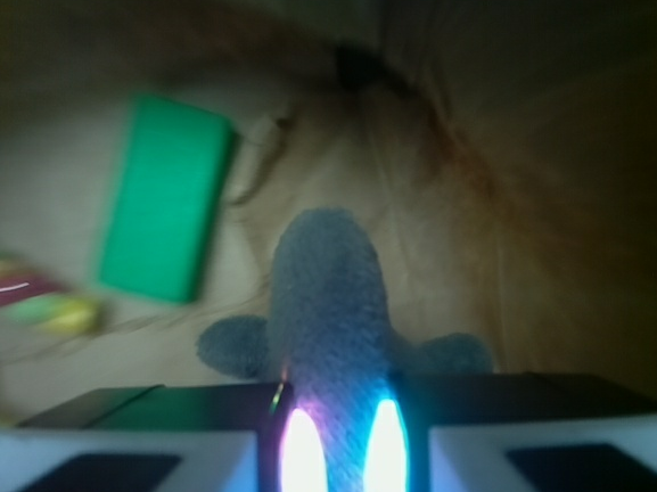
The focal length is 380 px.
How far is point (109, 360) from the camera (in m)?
0.13
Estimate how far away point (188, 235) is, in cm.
11.4
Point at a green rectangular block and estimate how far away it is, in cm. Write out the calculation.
Pixel: (180, 144)
Endpoints: (144, 295), (188, 106)
Size in the image = √((188 - 144)² + (295 - 106)²) = 194 px
Real size ≈ 6.0 cm
Depth = focal length × real size / size in the image = 380 × 6.0 / 194 = 11.8 cm
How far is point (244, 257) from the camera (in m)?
0.13
